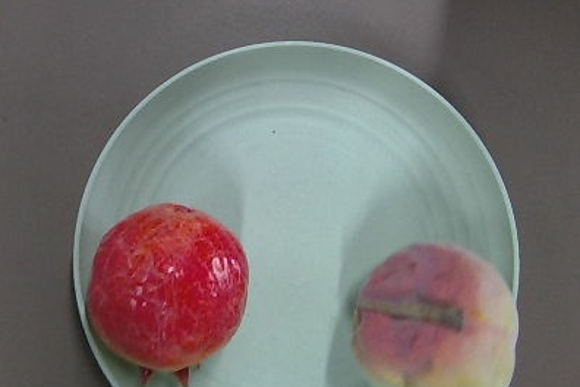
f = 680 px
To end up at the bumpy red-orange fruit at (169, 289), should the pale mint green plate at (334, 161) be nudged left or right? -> left
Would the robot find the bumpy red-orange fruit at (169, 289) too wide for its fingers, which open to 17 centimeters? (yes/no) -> no
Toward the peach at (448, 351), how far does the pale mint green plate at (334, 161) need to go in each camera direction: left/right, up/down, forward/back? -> 4 centimeters to the right / 9 centimeters down / 7 centimeters back
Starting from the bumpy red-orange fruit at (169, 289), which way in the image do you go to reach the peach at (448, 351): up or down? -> down
